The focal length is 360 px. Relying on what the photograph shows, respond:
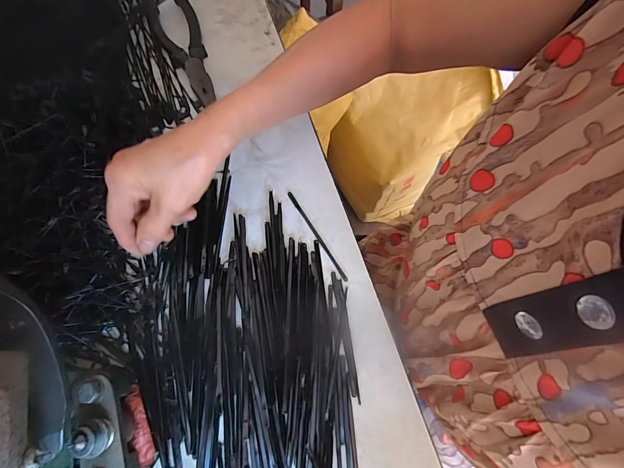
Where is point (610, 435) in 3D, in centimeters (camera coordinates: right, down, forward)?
(13.7, 9.3, 18.0)

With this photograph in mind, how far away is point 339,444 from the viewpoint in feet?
0.90

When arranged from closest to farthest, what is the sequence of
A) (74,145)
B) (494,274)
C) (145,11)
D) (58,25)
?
(494,274) < (74,145) < (58,25) < (145,11)

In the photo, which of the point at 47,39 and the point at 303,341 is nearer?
the point at 303,341

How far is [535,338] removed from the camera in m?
0.20

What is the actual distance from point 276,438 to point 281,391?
0.03 meters

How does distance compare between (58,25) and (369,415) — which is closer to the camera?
(369,415)

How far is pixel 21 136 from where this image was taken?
30.5cm

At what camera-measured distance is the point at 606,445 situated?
0.18m

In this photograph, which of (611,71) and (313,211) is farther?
(313,211)

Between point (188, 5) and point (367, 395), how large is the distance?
1.523 feet

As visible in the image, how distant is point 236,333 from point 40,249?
0.18m

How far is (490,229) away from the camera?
0.723ft

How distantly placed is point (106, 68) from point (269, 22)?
0.19 metres

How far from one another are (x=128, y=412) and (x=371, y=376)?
0.19 m

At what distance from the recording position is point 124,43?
15.49 inches

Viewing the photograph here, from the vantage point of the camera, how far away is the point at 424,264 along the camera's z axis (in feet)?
0.91

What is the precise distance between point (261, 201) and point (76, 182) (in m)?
0.17

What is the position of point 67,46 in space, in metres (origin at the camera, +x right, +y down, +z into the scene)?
(-0.257, -0.197, 0.345)

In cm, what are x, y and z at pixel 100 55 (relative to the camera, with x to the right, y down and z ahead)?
(-22.4, -18.8, 35.1)

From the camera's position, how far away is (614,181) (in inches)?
6.54

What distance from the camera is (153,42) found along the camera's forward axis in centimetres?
39.6

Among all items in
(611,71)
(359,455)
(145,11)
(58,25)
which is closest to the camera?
(611,71)
